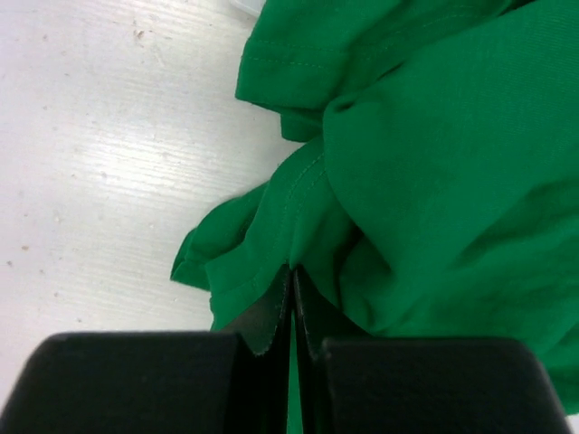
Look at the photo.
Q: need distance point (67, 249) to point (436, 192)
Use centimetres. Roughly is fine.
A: Looks like 19 cm.
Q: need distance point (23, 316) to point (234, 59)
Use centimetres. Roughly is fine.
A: Looks like 20 cm.
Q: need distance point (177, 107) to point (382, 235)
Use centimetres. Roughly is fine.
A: Looks like 11 cm.
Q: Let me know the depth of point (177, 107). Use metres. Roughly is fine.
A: Looks like 0.17 m.
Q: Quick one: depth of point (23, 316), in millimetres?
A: It's 214 mm away.
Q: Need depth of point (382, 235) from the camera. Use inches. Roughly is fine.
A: Around 5 in.
